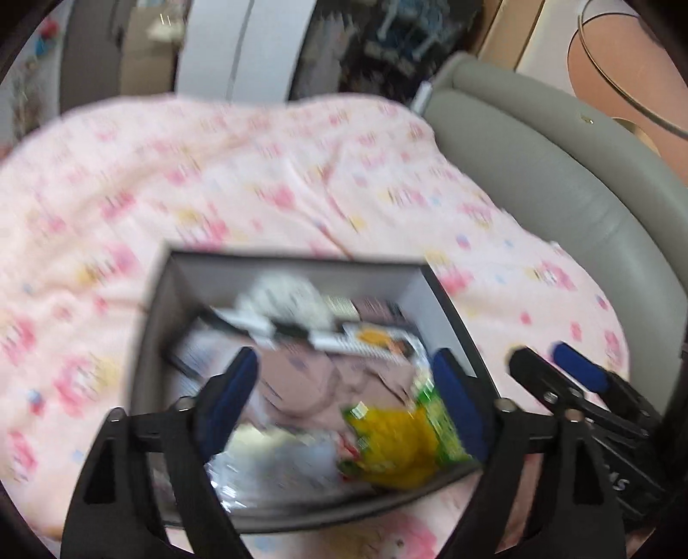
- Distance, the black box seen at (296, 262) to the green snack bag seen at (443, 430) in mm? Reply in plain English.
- Measured in 3D, the distance from the black box seen at (296, 262) to the green snack bag seen at (443, 430) is 205 millimeters.
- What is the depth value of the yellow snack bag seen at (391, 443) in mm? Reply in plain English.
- The range from the camera to the yellow snack bag seen at (391, 443) is 174 millimeters.
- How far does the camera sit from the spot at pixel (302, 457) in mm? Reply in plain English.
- The camera sees the spot at pixel (302, 457) at a depth of 170 millimeters.
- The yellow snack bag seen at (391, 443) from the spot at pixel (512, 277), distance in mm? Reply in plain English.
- The spot at pixel (512, 277) lies at a distance from the yellow snack bag seen at (391, 443) of about 336 millimeters.
